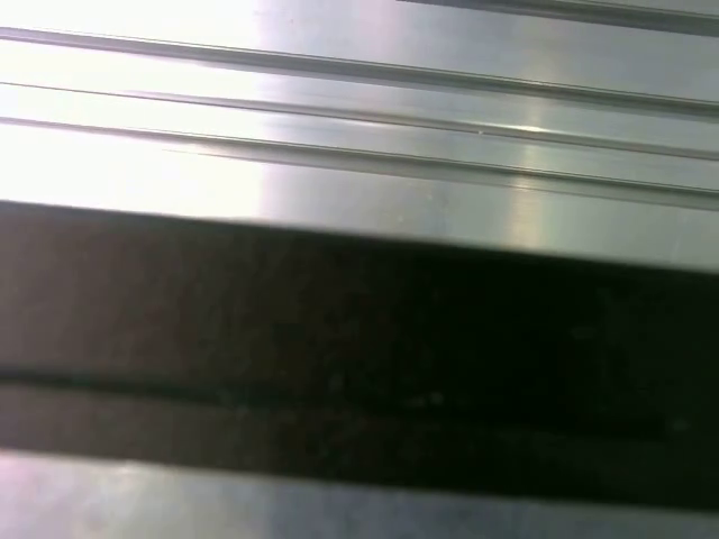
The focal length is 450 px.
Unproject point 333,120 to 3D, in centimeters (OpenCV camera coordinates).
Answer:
(-1.1, -6.7, 19.3)

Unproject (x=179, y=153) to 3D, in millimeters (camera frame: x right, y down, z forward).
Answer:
(-77, -53, 190)

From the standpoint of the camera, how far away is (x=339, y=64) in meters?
0.190

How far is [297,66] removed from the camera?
0.189 m

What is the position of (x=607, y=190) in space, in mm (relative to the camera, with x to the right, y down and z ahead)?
(108, -37, 192)

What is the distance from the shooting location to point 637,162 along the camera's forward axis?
0.192 m

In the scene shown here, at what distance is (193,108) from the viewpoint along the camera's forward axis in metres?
0.192

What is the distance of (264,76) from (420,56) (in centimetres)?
6.8

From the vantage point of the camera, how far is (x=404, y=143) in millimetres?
193

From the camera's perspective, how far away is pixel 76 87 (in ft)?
0.621

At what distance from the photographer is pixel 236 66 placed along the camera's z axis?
0.190m

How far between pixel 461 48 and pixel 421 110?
0.031 m

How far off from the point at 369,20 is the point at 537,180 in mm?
100

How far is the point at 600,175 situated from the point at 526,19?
0.075 m

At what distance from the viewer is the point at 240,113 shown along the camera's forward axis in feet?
0.630

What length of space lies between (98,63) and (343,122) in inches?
4.26

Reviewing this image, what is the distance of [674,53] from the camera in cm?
18.9

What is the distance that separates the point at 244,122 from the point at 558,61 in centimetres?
13.8
